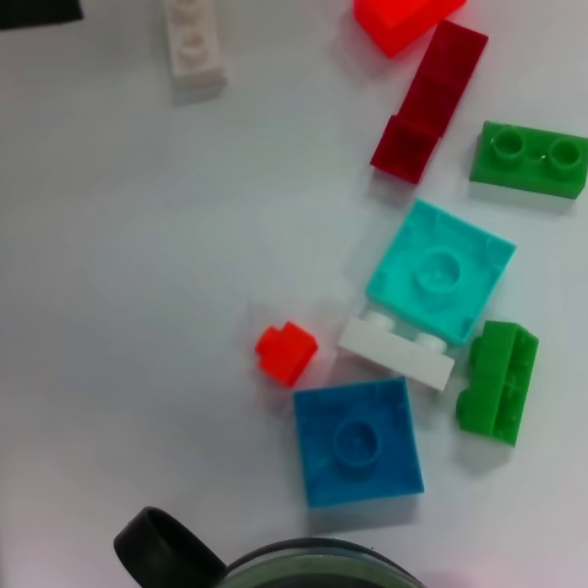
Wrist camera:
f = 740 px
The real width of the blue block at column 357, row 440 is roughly 3 cm.
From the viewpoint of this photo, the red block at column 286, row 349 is 21 cm away.
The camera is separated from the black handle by 18 cm.
